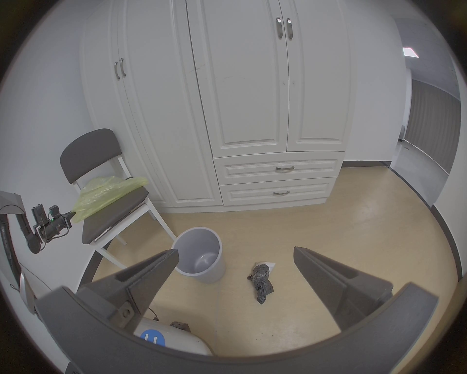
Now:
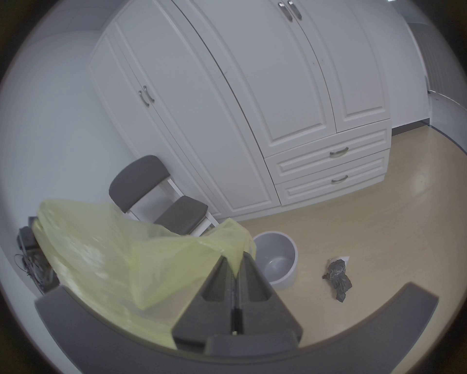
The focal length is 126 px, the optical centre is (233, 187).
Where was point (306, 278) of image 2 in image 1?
[233, 277]
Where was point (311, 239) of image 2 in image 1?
[244, 241]
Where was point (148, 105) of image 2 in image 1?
[119, 79]
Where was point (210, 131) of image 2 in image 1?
[168, 120]
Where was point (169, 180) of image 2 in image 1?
[120, 158]
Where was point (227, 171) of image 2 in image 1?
[176, 162]
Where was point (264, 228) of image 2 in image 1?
[204, 223]
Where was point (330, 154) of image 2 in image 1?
[276, 169]
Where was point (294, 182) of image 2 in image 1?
[238, 186]
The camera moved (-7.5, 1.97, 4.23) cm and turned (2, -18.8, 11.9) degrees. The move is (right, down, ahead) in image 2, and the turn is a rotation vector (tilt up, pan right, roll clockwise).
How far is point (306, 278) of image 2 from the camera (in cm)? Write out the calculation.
Match in image 1: (233, 277)
Lens distortion: too large to triangulate
Estimated depth ≈ 47.1 cm
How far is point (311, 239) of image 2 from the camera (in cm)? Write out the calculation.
Match in image 1: (244, 241)
Lens distortion: too large to triangulate
Estimated depth ≈ 61.2 cm
